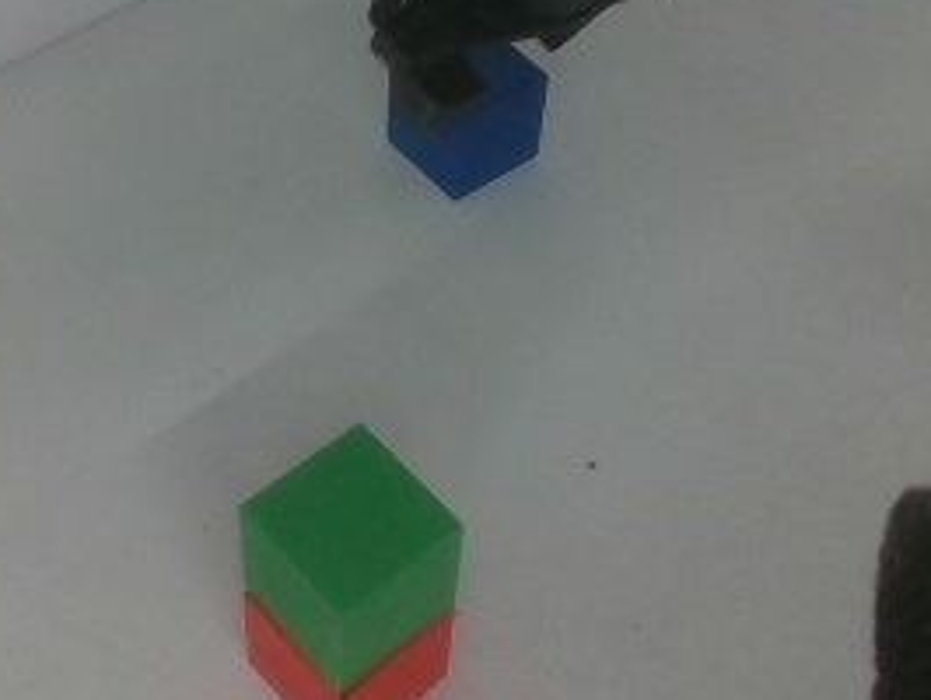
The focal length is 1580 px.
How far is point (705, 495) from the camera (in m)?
0.615
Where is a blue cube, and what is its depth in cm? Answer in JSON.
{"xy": [470, 145], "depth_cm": 69.8}
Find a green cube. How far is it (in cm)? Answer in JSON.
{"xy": [348, 526], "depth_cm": 47.8}
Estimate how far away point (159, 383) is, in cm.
66.2
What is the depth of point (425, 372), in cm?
65.9
